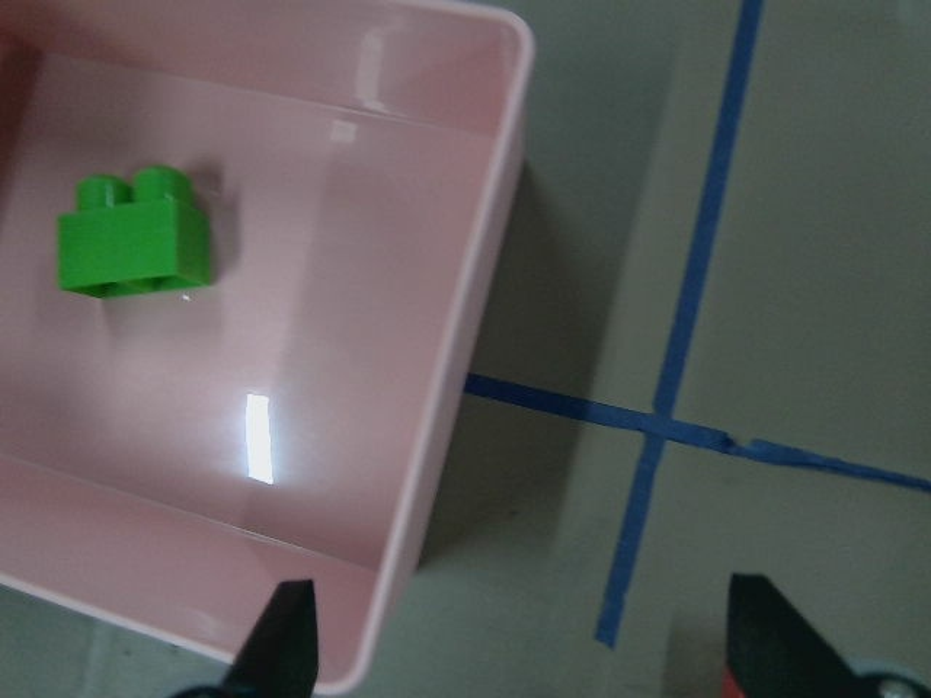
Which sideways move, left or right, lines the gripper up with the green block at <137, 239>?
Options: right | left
left
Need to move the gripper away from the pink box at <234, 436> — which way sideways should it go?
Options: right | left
right
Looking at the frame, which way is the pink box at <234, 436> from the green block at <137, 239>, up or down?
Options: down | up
down
